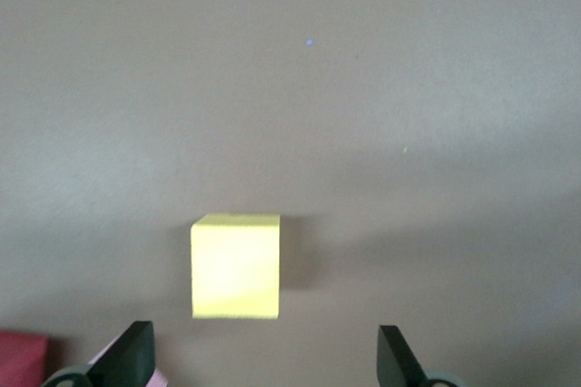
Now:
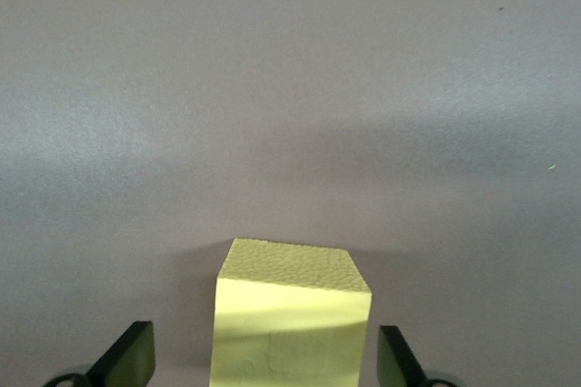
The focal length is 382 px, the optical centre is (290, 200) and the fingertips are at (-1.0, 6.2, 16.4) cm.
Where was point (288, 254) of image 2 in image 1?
[238, 217]
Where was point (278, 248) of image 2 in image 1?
[235, 215]
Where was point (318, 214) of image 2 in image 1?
[257, 194]
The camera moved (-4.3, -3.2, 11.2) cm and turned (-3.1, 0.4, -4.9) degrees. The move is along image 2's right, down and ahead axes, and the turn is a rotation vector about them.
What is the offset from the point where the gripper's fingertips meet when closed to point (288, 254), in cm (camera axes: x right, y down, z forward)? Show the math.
Same point in image 1: (238, 217)
Lens distortion: small
With the camera's turn undone = (238, 217) rotated by (3.1, -0.4, 4.9) degrees = (235, 192)
Disparity in y = 192 - 254 = -62 px
Pixels from centre = 192 - 200 = -8 px
Depth = (focal length × move down - pixels from centre × move ahead) / disparity = (382 × (-3.2) - (-8) × 11.2) / (-62) = (-1222.4 - (-89.6)) / (-62) = -1132.8 / (-62) = 18.3 cm
Right of the camera = (x - centre x) × depth / focal length = (288 - 290) × 18.3 / 382 = -0.1 cm
Down from the camera = (y - centre y) × depth / focal length = (254 - 200) × 18.3 / 382 = 2.6 cm
From the fingertips = (right, down, depth) - fingertips = (-0.1, 2.6, 18.3) - (-1.0, 6.2, 16.4) = (0.9, -3.6, 1.9) cm
If I closed now, would that point be between the fingertips? no
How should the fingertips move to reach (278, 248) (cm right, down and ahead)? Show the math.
Same point in image 1: (235, 215)
Lens distortion: small
With the camera's turn undone = (235, 215) rotated by (3.1, -0.4, 4.9) degrees = (232, 189)
Disparity in y = 189 - 248 = -59 px
Pixels from centre = 189 - 200 = -11 px
Depth = (focal length × move down - pixels from centre × move ahead) / disparity = (382 × (-3.2) - (-11) × 11.2) / (-59) = (-1222.4 - (-123.2)) / (-59) = -1099.2 / (-59) = 18.6 cm
Right of the camera = (x - centre x) × depth / focal length = (278 - 290) × 18.6 / 382 = -0.6 cm
Down from the camera = (y - centre y) × depth / focal length = (248 - 200) × 18.6 / 382 = 2.3 cm
From the fingertips = (right, down, depth) - fingertips = (-0.6, 2.3, 18.6) - (-1.0, 6.2, 16.4) = (0.4, -3.9, 2.2) cm
If I closed now, would that point be between the fingertips? no
